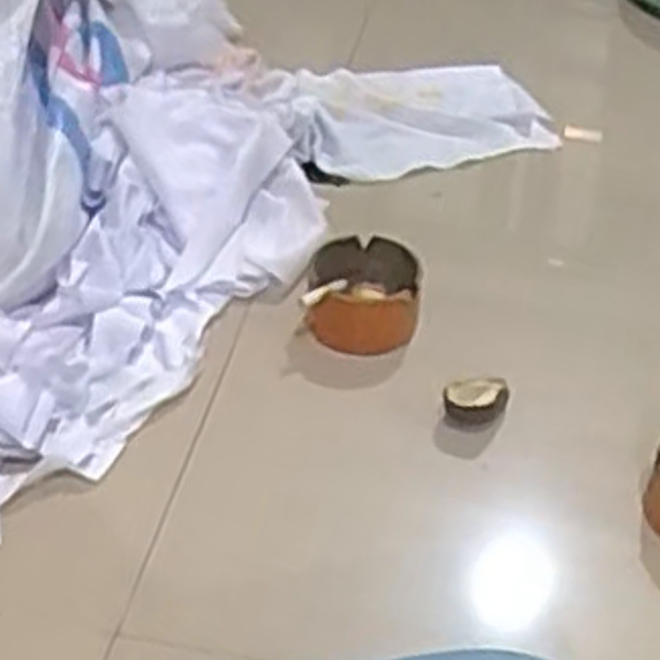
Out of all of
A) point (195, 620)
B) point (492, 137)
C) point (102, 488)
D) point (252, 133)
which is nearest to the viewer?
point (195, 620)

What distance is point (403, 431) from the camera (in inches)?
31.82

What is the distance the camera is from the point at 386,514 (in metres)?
0.760

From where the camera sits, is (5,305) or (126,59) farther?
(126,59)

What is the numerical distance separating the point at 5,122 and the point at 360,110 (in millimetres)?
409

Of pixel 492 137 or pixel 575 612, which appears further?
pixel 492 137

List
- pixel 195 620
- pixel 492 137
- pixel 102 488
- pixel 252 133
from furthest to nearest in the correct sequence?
pixel 492 137, pixel 252 133, pixel 102 488, pixel 195 620

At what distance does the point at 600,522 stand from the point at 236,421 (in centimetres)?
25.4

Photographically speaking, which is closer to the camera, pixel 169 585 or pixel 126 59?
pixel 169 585

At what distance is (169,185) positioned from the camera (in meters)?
0.934

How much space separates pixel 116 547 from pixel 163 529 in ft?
0.102

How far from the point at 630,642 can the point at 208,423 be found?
12.45 inches

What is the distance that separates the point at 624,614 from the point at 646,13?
90.5 cm

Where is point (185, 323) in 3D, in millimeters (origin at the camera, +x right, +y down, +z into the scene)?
(-106, -4, 880)

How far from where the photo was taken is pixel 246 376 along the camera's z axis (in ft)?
2.811

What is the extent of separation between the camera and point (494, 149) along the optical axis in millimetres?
1106

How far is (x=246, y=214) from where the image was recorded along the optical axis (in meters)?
0.965

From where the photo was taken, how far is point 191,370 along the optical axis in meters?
0.838

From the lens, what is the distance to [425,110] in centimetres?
115.1

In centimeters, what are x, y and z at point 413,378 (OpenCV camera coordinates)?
(5.9, 3.5, 84.3)

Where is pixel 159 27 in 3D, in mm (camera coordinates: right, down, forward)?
(-149, -265, 1046)

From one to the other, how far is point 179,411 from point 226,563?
0.135 m

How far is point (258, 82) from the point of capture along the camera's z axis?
1071 mm
